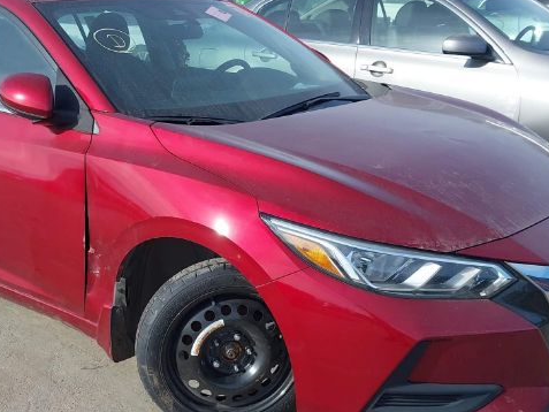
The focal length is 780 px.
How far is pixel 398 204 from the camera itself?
2.57m

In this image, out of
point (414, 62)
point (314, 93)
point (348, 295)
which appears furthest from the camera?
point (414, 62)

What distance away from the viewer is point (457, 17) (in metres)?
5.87

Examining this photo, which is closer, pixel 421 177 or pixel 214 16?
pixel 421 177

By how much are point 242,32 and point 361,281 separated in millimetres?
1924

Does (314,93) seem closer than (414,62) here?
Yes

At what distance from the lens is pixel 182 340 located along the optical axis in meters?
2.82

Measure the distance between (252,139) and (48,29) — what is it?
1055 mm

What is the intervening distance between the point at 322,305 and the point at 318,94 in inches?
57.0

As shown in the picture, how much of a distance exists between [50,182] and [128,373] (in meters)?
0.93

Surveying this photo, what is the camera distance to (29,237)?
317 cm

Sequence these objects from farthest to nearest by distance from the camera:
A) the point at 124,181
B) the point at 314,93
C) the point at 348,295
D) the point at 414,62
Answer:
the point at 414,62 → the point at 314,93 → the point at 124,181 → the point at 348,295

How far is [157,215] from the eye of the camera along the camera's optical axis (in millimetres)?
2723

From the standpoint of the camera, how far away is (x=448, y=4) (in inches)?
232

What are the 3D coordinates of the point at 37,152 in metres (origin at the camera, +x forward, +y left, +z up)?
(3.09, 0.96, 0.22)

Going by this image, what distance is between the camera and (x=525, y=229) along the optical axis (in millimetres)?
2624

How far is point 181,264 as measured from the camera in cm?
294

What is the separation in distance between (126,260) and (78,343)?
3.15 feet

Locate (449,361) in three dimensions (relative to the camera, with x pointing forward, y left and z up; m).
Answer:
(2.40, -0.53, -0.47)

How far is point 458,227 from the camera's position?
252 centimetres

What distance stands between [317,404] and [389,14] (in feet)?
14.2

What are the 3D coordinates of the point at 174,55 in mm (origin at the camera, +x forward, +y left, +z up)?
(3420, 442, 661)
